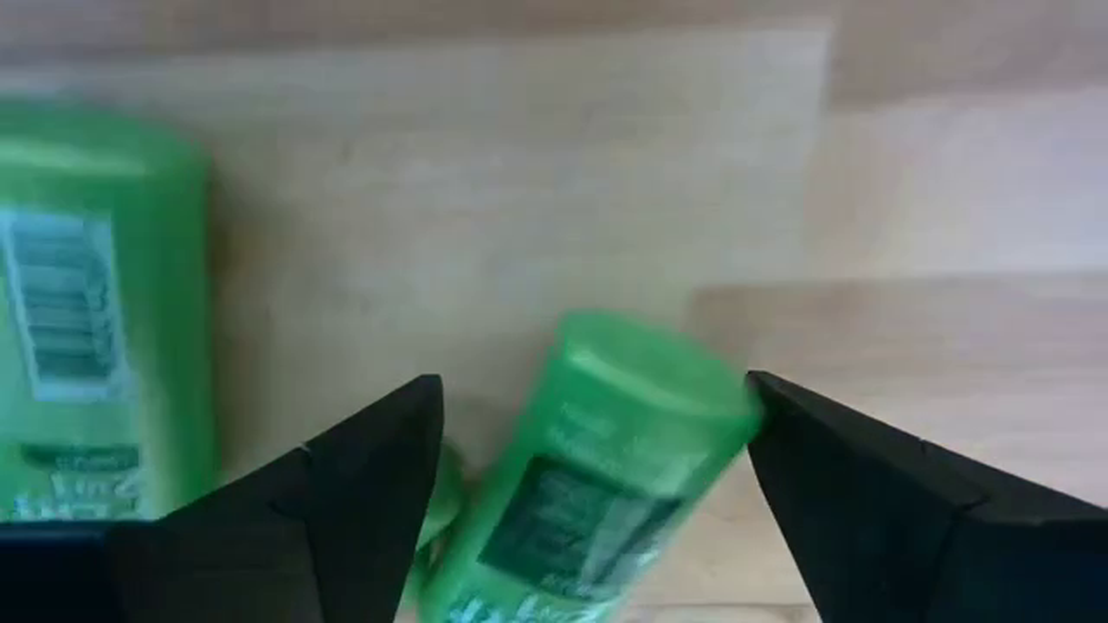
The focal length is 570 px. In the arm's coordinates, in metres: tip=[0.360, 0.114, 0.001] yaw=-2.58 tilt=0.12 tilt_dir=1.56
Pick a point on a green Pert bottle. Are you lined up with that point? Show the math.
Green Pert bottle: pixel (641, 421)
Spot straight below the gripper: (606, 406)
Gap right in the image ≈ 0.004 m
Gap up in the image ≈ 0.009 m, ignoring height (the point only appears below the landing spot because of the viewpoint)
Image right, in the arm's axes = (cos(yaw), sin(yaw)) = (cos(-2.58), sin(-2.58)) = (-0.846, -0.533)
Image up, in the arm's axes = (-sin(yaw), cos(yaw)) = (0.533, -0.846)
Move = gap right × image right + gap up × image up = 0.004 × (-0.846, -0.533) + 0.009 × (0.533, -0.846) = (0.001, -0.010) m
Target = tip + move = (0.360, 0.114) + (0.001, -0.010) = (0.361, 0.104) m
Length of the move = √(0.001² + (-0.010)²) = 0.010 m
Lined up (within 0.02 m)? 0.010 < 0.02, so yes
